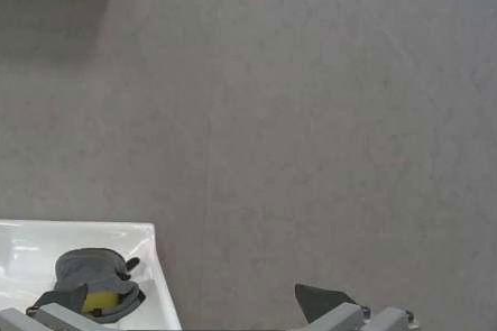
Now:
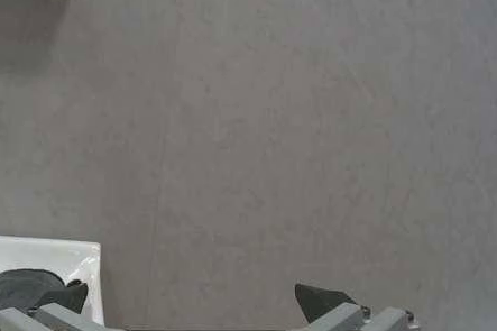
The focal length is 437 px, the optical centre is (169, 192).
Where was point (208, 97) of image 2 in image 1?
[249, 76]
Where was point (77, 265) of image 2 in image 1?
[135, 244]
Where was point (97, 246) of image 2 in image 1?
[150, 226]
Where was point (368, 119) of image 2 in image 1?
[411, 87]
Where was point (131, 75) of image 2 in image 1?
[174, 60]
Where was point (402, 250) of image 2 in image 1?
[454, 218]
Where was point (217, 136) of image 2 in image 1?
[260, 114]
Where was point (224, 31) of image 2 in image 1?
[262, 11]
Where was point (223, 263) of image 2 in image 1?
[273, 238]
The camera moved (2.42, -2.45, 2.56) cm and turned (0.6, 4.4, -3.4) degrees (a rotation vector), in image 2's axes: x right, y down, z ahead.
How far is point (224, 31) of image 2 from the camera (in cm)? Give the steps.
In image 1: (262, 11)
Lens distortion: small
Corrected for the turn = (262, 11) rotated by (-0.6, -4.4, 3.4) degrees = (237, 24)
Disparity in x = 237 − 224 = 13 px
Pixels from centre = 237 − 169 = 68 px
Depth = (focal length × move right − pixels from centre × move ahead) ÷ disparity = (437 × 2.42 − 68 × 2.56) ÷ 13 = (1057.54 − 174.08) ÷ 13 = 883.46 ÷ 13 = 68.0 cm
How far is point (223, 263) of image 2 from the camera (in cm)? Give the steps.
In image 1: (273, 238)
Lens distortion: small
Corrected for the turn = (273, 238) rotated by (-0.6, -4.4, 3.4) degrees = (235, 247)
Disparity in y = 247 − 263 = -16 px
Pixels from centre = 247 − 192 = 55 px
Depth = (focal length × move down − pixels from centre × move ahead) ÷ disparity = (437 × (-2.45) − 55 × 2.56) ÷ (-16) = (-1070.65 − 140.8) ÷ (-16) = -1211.45 ÷ (-16) = 75.7 cm
